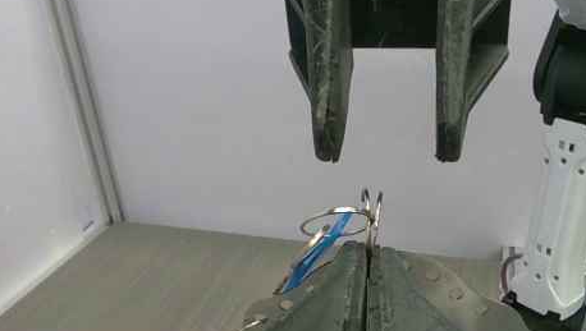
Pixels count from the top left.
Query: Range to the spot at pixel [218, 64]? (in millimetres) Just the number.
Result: 913
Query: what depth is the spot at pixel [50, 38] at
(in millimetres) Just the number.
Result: 956
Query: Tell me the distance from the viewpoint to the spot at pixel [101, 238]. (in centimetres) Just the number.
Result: 103
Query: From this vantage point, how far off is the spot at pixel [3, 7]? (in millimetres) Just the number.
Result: 869
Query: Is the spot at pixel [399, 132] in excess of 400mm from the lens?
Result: yes
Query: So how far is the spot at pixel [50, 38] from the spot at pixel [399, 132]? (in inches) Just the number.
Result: 23
